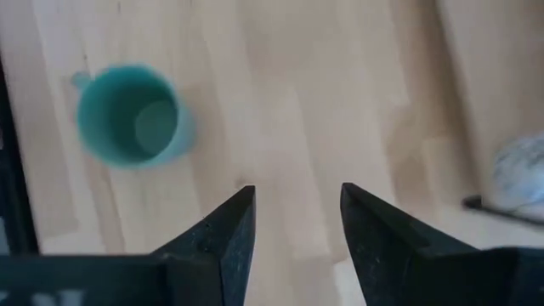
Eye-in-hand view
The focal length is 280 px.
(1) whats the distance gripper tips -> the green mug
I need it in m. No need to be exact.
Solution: About 0.27 m
